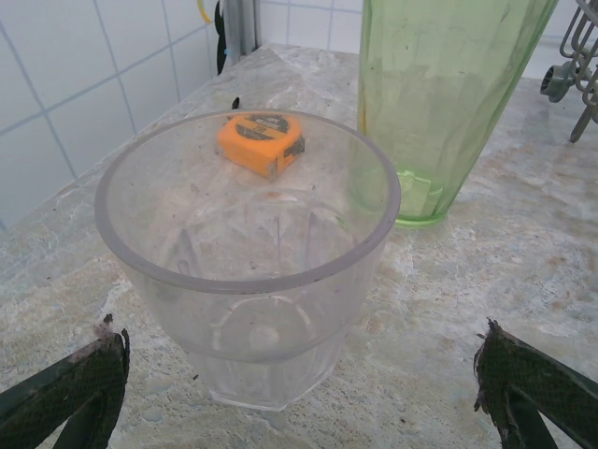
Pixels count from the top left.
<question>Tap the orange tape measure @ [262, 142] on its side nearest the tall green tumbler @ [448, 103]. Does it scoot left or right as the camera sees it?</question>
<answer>left</answer>
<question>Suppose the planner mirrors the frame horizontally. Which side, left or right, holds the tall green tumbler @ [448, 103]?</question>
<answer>left</answer>
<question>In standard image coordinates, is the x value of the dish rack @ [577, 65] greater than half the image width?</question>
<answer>yes</answer>
